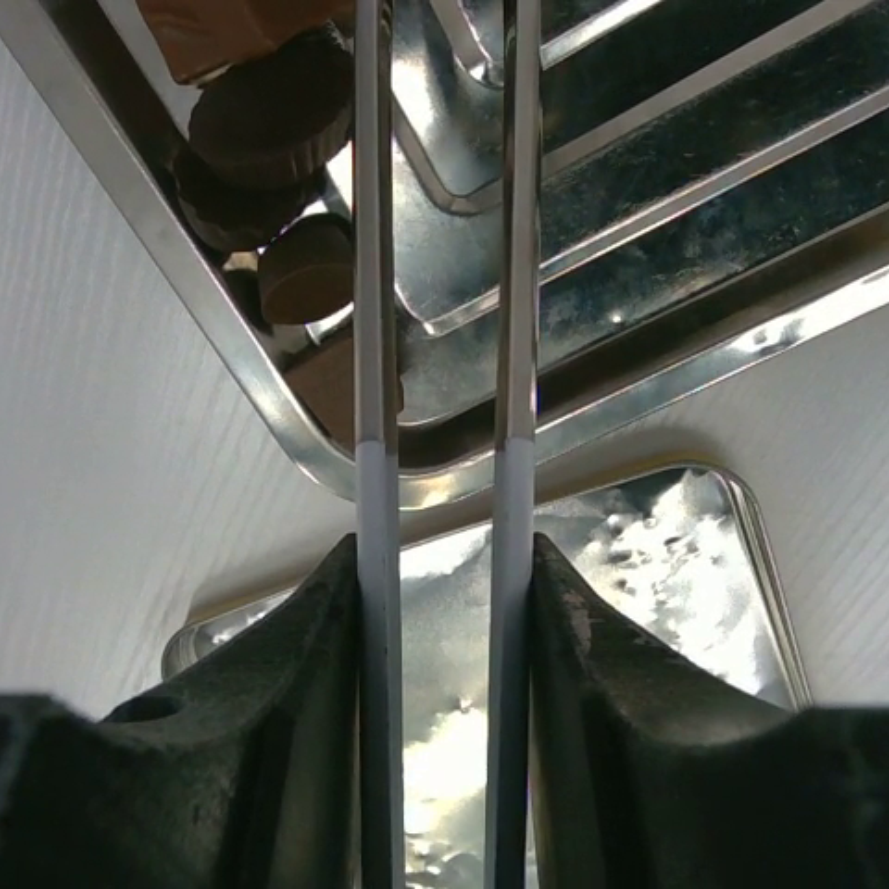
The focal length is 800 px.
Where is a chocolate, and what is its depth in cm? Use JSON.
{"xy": [273, 110], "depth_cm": 16.6}
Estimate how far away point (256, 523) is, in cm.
23.3
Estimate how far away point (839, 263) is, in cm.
19.1
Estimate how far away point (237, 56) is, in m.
0.17
